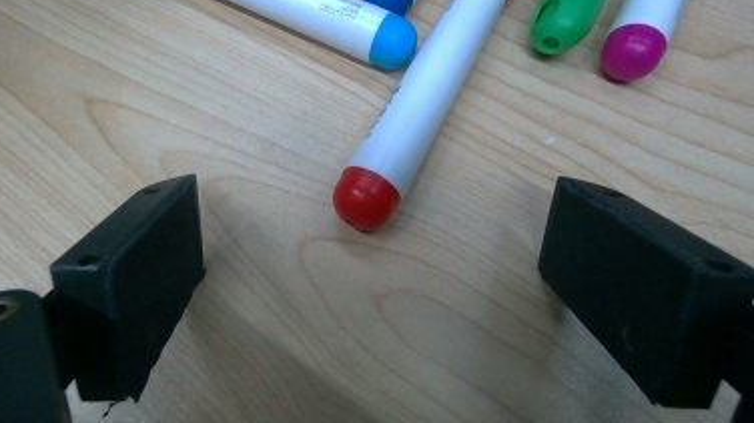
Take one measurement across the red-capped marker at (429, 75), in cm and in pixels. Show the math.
True size ≈ 1.4 cm
Endpoints: (412, 65), (458, 93)
Apparent size = √((458 - 412)² + (93 - 65)²) = 54 px
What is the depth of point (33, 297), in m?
0.06
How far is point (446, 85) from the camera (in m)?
0.11
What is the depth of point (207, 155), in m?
0.12
